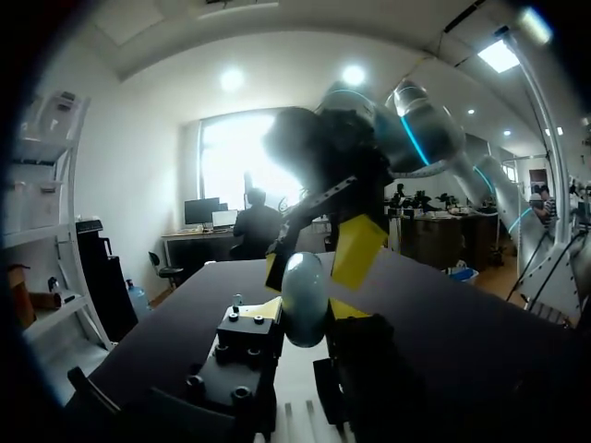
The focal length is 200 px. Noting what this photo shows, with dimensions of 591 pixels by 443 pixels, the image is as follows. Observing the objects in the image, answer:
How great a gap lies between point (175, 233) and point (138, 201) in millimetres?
691

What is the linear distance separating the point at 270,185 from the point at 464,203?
9.425 ft

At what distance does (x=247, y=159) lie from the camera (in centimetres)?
270.4

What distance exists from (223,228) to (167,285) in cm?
111.3

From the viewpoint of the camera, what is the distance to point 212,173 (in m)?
2.679

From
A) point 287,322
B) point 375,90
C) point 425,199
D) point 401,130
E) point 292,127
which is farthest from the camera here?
point 375,90

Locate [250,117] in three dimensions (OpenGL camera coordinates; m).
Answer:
(-0.841, 1.695, -2.630)

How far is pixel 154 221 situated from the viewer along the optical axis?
1.871 meters

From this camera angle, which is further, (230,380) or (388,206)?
(388,206)

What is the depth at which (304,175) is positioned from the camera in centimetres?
18.4

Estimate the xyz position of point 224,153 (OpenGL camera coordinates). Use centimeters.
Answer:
(-122.2, 110.8, -266.7)

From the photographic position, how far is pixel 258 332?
7.1 centimetres

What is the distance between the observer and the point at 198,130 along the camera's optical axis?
99.86 inches

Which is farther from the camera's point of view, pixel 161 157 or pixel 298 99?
pixel 298 99

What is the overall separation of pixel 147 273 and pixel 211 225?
1.072 meters

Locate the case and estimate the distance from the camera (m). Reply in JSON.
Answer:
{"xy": [306, 297], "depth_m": 0.092}

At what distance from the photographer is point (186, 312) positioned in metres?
0.303

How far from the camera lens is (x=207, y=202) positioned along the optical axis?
2.344 m
